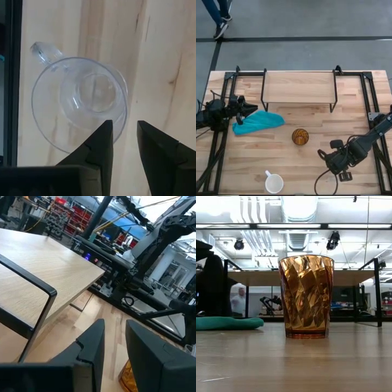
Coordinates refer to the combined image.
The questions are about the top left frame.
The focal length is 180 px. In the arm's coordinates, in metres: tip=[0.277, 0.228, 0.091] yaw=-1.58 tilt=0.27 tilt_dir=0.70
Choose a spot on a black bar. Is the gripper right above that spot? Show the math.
Black bar: pixel (12, 81)
Where the gripper would land: (137, 100)
Error right in the image ≈ -0.153 m
Error up in the image ≈ 0.021 m
Image right, in the arm's axes = (cos(yaw), sin(yaw)) = (cos(-1.58), sin(-1.58)) = (-0.009, -1.000)
Image up, in the arm's axes = (-sin(yaw), cos(yaw)) = (1.000, -0.009)
Move = error right · image right + error up · image up = -0.153 · (-0.009, -1.000) + 0.021 · (1.000, -0.009) = (0.022, 0.153) m
Goal = tip + move = (0.277, 0.228) + (0.022, 0.153) = (0.299, 0.381) m
Distance to move = √(0.022² + 0.153²) = 0.155 m
Lined up (within 0.02 m)? 0.155 ≥ 0.02, so no
